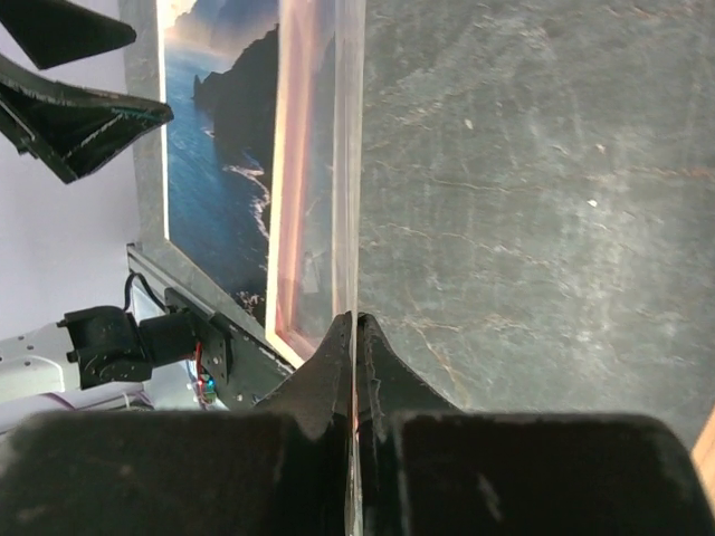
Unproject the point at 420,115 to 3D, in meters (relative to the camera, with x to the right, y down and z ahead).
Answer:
(0.037, -0.090, 0.283)

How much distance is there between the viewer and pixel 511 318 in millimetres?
258

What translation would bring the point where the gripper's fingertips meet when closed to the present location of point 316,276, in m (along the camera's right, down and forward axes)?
(-0.033, -0.010, 0.246)

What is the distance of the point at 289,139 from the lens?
1.287ft

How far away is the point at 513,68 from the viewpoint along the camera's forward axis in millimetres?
234

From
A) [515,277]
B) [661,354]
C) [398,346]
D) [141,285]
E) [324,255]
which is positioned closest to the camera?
[661,354]

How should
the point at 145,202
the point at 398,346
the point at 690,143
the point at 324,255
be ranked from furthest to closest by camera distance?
the point at 145,202 → the point at 324,255 → the point at 398,346 → the point at 690,143

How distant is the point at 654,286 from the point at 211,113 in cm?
43.6

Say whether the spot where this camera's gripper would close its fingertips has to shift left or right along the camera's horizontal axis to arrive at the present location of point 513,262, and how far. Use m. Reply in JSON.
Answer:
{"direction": "right", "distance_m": 0.082}

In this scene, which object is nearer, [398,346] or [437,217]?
[437,217]

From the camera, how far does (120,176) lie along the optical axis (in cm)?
81.7

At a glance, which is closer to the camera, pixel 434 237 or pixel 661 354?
pixel 661 354

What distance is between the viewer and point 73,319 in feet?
1.761

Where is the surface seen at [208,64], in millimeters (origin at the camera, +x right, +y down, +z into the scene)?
(-150, -205, 484)

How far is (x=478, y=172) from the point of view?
25.9 centimetres

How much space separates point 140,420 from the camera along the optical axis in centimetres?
3.3

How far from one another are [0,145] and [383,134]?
0.674m

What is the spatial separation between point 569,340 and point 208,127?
1.376 ft

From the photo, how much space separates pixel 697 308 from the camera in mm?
190

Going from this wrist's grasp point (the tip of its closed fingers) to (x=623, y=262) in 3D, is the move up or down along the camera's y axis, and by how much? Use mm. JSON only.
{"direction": "up", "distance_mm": 19}

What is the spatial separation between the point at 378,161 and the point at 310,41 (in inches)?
4.36

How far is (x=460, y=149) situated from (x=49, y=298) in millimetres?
788

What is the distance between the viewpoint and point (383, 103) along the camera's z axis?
0.305 m

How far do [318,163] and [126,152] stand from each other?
57.6 cm

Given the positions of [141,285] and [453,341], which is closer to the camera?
[453,341]

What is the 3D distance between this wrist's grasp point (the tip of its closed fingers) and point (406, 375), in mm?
57

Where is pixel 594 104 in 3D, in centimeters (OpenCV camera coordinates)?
(10.3, -7.1, 20.7)
